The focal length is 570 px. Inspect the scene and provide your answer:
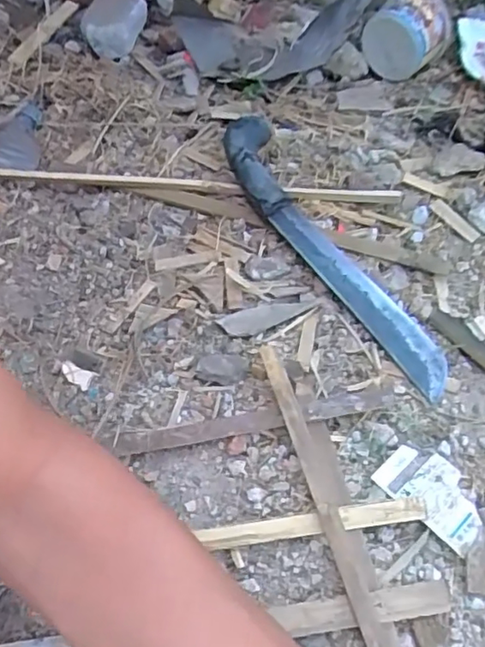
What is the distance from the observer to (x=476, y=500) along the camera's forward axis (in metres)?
0.439

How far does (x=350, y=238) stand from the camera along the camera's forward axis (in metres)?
0.611

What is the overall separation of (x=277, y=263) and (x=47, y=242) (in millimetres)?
261

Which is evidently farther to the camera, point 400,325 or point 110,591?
point 400,325

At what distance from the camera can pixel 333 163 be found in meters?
0.675

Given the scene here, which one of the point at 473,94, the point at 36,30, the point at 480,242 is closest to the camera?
the point at 480,242

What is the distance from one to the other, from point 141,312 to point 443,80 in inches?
21.54

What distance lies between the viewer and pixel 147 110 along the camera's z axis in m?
0.750

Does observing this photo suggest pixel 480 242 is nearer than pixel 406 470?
No

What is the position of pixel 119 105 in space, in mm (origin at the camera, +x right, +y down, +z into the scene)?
(-158, -279, 755)

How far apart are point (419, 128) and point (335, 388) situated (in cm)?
39.7

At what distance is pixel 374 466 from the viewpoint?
459 mm

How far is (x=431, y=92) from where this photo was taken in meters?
0.793

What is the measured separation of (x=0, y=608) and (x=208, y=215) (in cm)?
43.0

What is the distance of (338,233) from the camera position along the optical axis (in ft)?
2.011

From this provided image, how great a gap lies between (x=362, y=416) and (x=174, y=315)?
21.5 cm

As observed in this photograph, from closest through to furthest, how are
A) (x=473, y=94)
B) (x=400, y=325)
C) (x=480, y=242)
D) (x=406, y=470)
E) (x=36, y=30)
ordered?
(x=406, y=470) < (x=400, y=325) < (x=480, y=242) < (x=473, y=94) < (x=36, y=30)

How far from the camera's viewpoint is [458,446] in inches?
18.58

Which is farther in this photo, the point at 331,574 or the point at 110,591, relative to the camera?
the point at 331,574

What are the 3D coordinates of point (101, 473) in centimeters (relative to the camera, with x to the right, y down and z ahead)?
(-6.7, 7.1, 26.8)

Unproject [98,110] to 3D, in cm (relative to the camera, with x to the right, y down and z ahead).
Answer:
(-19.2, -28.3, 78.5)

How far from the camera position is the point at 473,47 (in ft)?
2.566

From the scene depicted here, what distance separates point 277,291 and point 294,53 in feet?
1.457
